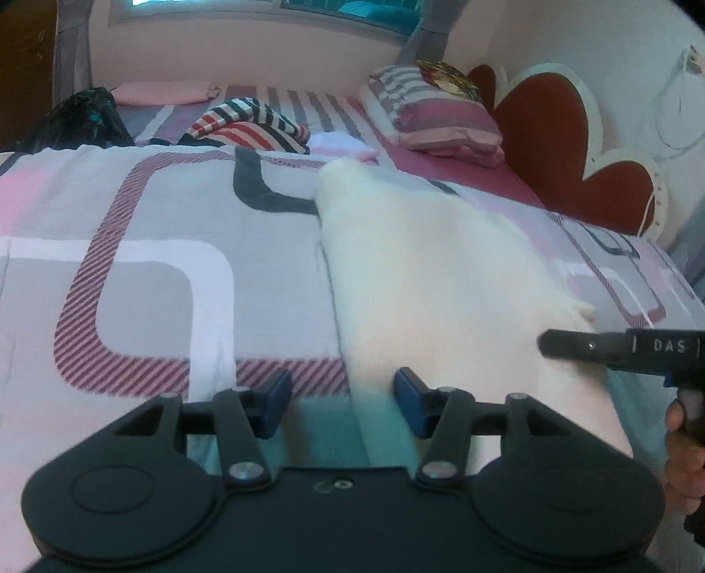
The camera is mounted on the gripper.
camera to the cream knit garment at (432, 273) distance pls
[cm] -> 20
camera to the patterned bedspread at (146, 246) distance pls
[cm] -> 18
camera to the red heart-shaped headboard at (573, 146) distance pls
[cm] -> 97
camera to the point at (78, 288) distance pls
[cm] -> 15
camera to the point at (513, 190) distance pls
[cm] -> 115
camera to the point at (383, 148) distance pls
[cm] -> 110
